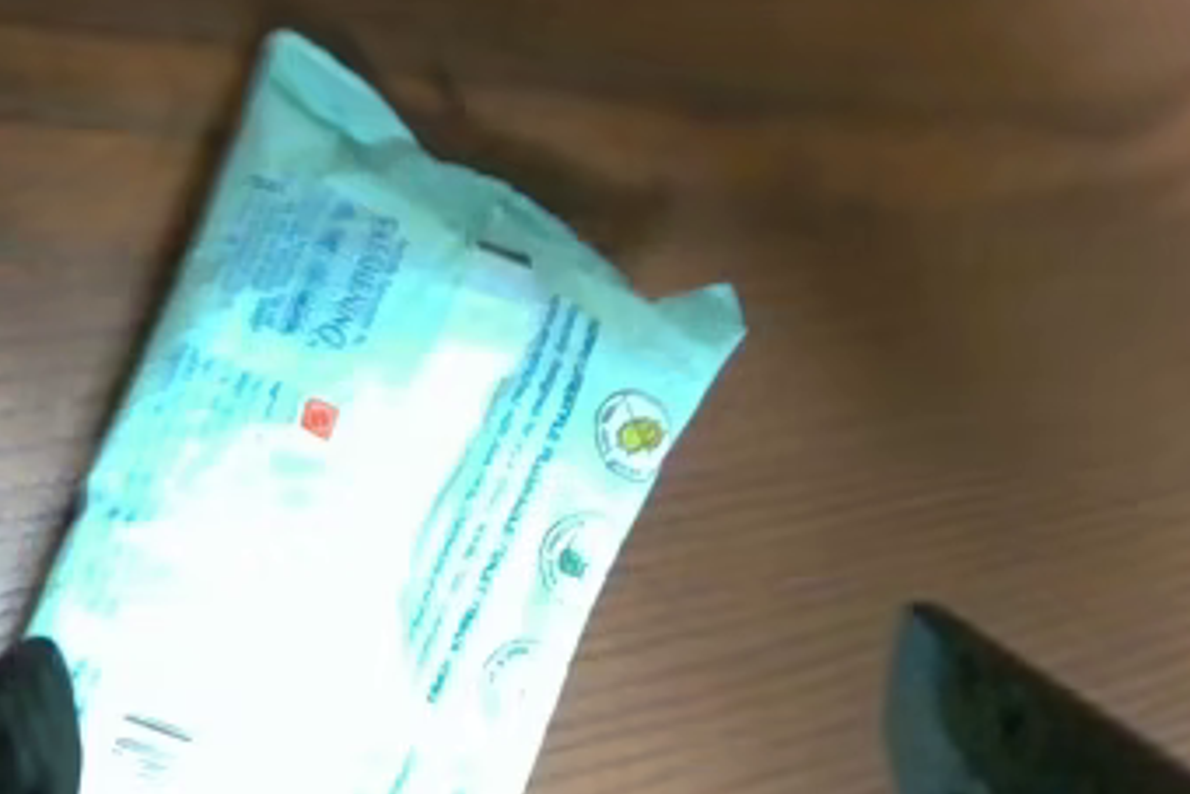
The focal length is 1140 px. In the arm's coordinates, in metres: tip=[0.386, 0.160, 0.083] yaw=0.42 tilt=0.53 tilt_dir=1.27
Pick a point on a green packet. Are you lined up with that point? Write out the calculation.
Green packet: pixel (414, 397)
Where the gripper would land: (282, 539)
Offset right in the image ≈ 0.017 m
Offset up in the image ≈ 0.020 m
Image right, in the arm's axes = (cos(yaw), sin(yaw)) = (cos(0.42), sin(0.42)) = (0.913, 0.408)
Image up, in the arm's axes = (-sin(yaw), cos(yaw)) = (-0.408, 0.913)
Move = offset right * image right + offset up * image up = 0.017 * (0.913, 0.408) + 0.020 * (-0.408, 0.913) = (0.007, 0.025) m
Goal = tip + move = (0.386, 0.160) + (0.007, 0.025) = (0.393, 0.185) m
Distance to move = sqrt(0.007^2 + 0.025^2) = 0.026 m
Lined up (within 0.02 m)? 0.026 >= 0.02, so no
